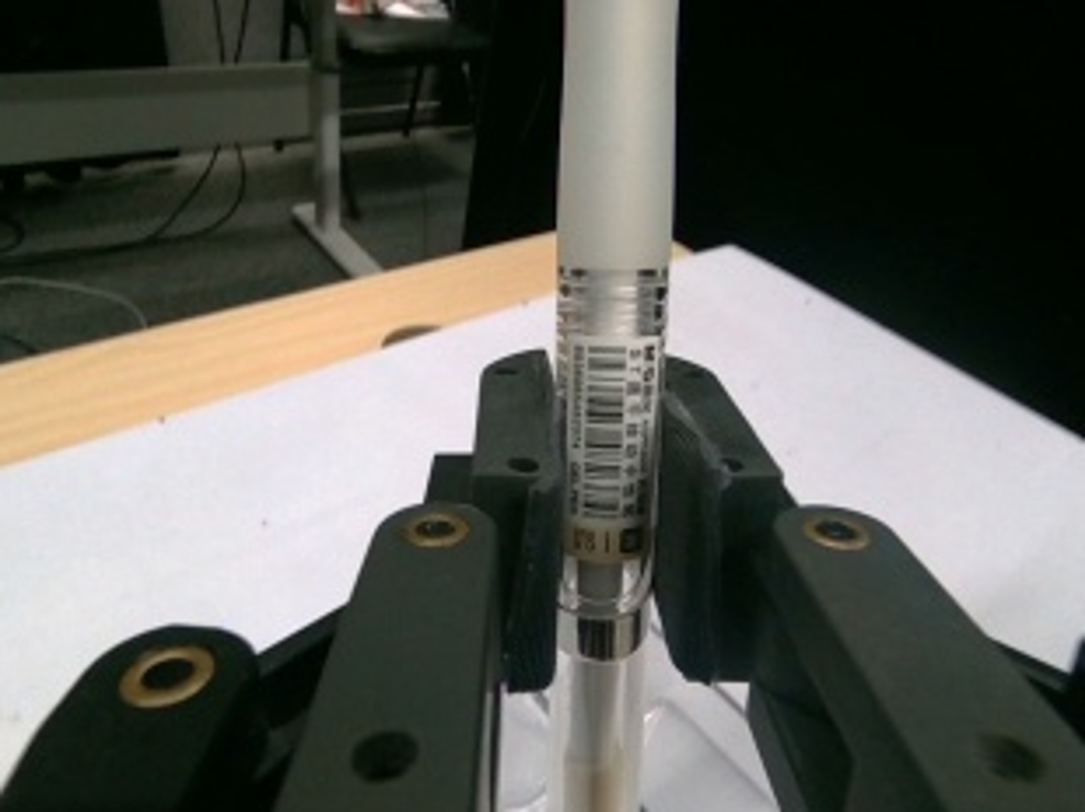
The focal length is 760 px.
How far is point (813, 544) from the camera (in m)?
0.07
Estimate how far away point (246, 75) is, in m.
1.48
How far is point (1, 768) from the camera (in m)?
0.21
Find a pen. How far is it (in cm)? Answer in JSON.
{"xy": [610, 344], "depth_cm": 9.6}
